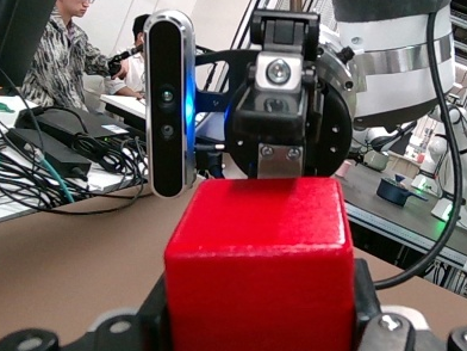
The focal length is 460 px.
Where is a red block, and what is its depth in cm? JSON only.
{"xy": [259, 252], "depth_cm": 11.1}
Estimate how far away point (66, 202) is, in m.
0.859
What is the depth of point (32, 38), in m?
1.093
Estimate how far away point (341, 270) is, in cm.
11.3
